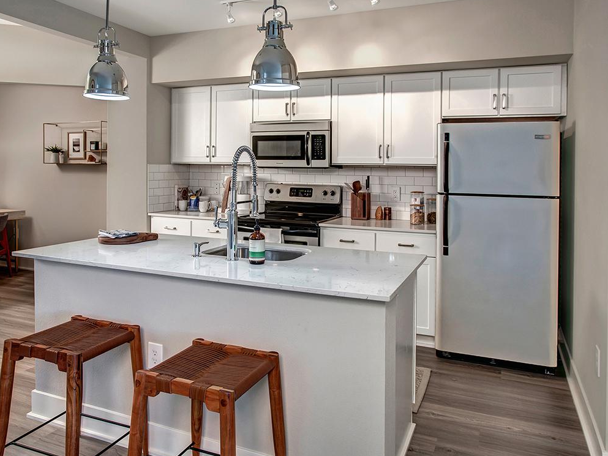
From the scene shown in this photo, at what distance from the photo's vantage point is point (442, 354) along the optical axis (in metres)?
3.74

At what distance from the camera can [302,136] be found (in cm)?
445

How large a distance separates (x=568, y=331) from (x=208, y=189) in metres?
3.56

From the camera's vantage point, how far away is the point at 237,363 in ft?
6.55

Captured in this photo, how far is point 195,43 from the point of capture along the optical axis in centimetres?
465

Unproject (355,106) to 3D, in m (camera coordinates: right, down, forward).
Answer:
(0.43, -1.02, 4.29)

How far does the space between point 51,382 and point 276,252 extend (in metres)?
1.37

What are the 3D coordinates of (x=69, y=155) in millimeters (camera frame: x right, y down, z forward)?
(-2837, -874, 6187)

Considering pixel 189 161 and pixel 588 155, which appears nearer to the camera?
pixel 588 155

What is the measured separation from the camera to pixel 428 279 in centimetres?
389

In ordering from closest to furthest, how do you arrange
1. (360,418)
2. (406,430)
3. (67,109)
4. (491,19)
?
(360,418) → (406,430) → (491,19) → (67,109)

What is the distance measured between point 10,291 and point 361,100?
4292 mm

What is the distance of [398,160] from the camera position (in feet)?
13.7

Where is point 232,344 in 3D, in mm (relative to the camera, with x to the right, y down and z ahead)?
(-312, 513, 2243)

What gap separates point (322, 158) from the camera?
441cm

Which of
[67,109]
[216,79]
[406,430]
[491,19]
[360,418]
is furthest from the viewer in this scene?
[67,109]

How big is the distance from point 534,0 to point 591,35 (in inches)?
36.1

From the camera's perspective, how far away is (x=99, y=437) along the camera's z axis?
2.54 meters

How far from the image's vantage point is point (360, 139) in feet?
14.1

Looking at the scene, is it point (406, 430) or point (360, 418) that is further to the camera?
point (406, 430)

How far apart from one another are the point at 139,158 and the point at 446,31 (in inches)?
115

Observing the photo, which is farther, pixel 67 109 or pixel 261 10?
pixel 67 109

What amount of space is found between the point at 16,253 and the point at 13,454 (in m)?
0.94
